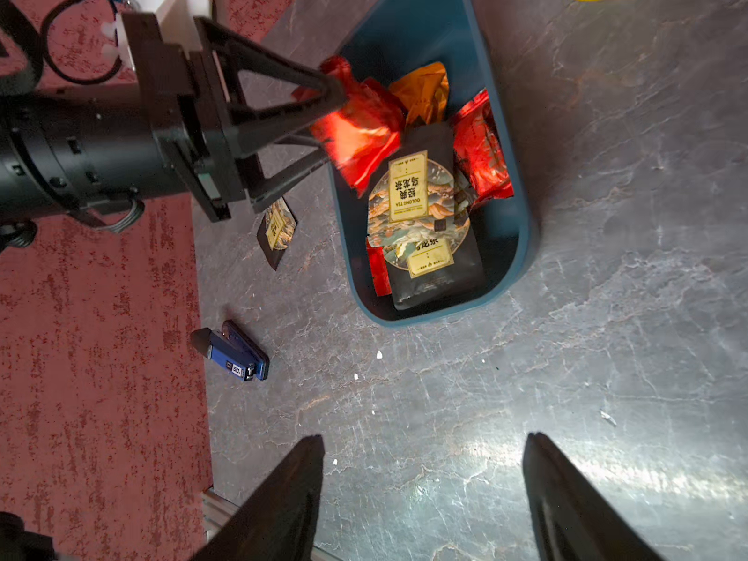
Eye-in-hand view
> how far is the red packet seen at (359, 137) off the gripper centerline, left or right (cm)? Round it.
4 left
> Find how much the red packet seen at (359, 137) is above or below the end effector axis, per the wrist camera. Use cm. Round it.
7 up
> Along the line the hand is pointing, how far ahead of the fingertips does the red packet seen at (359, 137) lie (cm)? Round it. Just the number.
17
